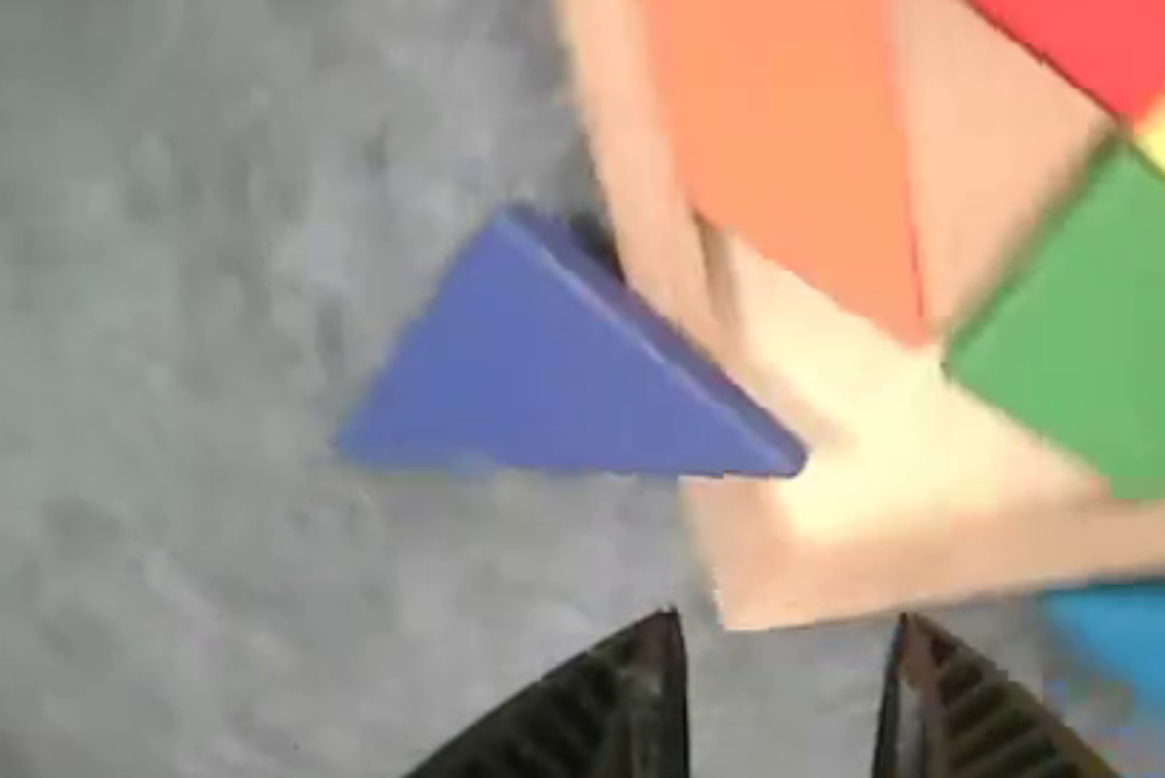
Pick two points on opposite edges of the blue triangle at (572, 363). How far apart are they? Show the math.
Physical span ≈ 3.2 cm
Opposite edges: (570, 472), (575, 242)
Span in pixels = √((575 − 570)² + (472 − 242)²) = 230 px
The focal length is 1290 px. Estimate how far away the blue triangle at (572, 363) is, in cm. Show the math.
Depth = focal length × physical span ÷ span in pixels = 1290 × 3.2 ÷ 230 = 17.9 cm
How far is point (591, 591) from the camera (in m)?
0.196
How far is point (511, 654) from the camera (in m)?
0.201
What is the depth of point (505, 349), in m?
0.168
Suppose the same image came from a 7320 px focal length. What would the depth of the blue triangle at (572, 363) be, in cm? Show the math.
Depth = focal length × physical span ÷ span in pixels = 7320 × 3.2 ÷ 230 = 101.8 cm
